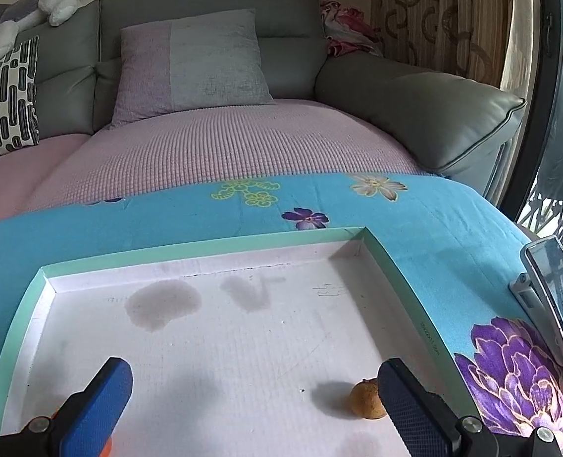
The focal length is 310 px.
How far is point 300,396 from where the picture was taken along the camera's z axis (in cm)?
16.1

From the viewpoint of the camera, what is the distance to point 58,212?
0.329m

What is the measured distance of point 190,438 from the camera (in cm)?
13.4

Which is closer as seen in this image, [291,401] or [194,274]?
[291,401]

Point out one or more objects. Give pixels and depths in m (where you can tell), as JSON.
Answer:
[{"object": "brown fruit", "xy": [366, 397], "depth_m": 0.143}, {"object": "tray", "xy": [22, 325], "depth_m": 0.159}, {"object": "orange", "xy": [105, 450]}]

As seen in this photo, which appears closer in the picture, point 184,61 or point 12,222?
point 12,222

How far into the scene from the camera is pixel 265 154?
46.7 cm

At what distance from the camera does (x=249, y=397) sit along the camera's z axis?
15.9cm

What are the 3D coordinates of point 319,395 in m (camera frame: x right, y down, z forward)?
(0.025, 0.099, 0.162)

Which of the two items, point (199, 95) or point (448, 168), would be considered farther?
point (199, 95)

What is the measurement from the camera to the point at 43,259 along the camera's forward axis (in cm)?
25.4

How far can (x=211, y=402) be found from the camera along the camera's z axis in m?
0.154

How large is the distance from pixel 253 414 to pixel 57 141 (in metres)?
0.916

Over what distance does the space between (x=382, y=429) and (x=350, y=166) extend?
15.65 inches

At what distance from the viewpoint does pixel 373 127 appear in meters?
0.610

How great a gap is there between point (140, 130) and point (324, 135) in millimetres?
376

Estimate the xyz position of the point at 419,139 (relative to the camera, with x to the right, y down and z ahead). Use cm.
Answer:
(26.1, -17.5, 51.9)

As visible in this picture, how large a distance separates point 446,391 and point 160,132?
0.608 meters
